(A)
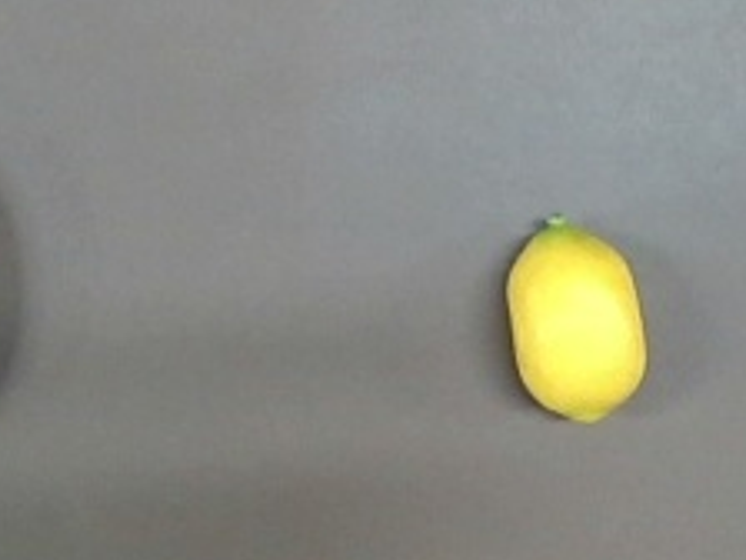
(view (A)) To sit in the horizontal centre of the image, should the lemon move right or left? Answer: left
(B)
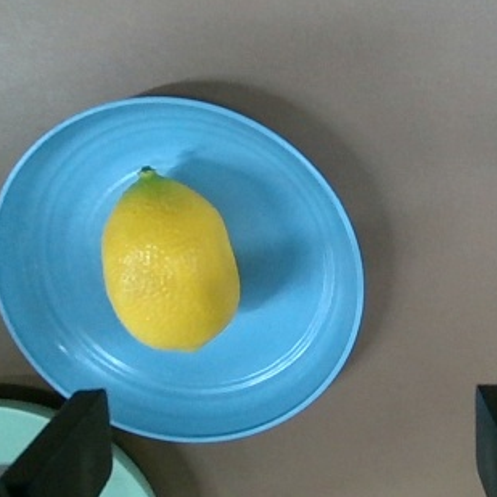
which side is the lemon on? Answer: left
